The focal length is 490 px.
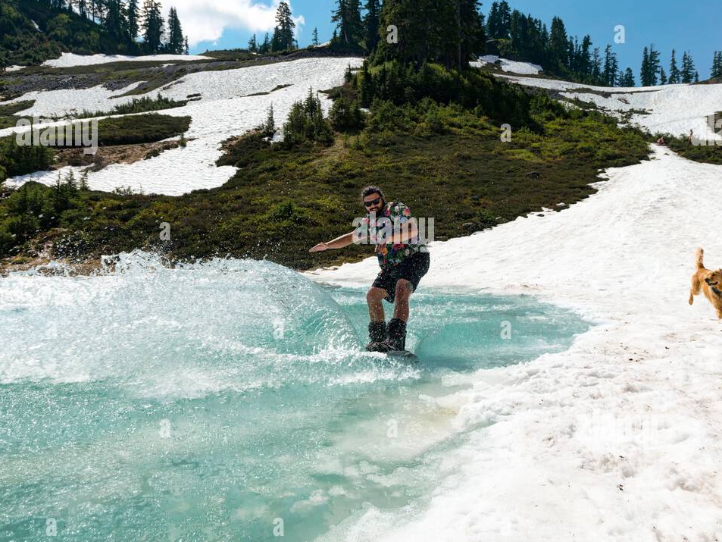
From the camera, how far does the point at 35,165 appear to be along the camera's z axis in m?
28.5

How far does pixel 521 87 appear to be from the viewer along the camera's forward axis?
204 feet

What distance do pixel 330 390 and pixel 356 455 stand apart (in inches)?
60.7

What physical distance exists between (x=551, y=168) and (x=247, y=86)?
40.5 m

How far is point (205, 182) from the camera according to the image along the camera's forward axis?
28.3 meters

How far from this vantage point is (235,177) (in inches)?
1138

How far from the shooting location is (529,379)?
210 inches

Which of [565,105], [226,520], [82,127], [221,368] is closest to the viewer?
[226,520]

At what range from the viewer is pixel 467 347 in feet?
23.6

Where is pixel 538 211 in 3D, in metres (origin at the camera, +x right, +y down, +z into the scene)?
(8.41, -2.83, 22.49)

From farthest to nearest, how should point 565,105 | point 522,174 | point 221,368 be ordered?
point 565,105 > point 522,174 > point 221,368

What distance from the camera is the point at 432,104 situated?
144 ft

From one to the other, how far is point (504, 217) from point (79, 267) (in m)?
17.0

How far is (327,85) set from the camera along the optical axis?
53.9 meters

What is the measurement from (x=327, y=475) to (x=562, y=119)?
4977 cm

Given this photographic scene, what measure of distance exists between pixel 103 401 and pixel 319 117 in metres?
35.2

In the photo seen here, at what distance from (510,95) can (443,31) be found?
9555mm

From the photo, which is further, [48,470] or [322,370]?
[322,370]

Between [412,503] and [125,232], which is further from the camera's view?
[125,232]

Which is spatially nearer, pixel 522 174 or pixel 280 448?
pixel 280 448

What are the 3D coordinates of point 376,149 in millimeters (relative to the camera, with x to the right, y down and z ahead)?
(1121, -8427, 33786)

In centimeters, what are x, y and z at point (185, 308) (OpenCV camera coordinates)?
(-292, 63, 838)

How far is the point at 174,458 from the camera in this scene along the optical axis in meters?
3.87
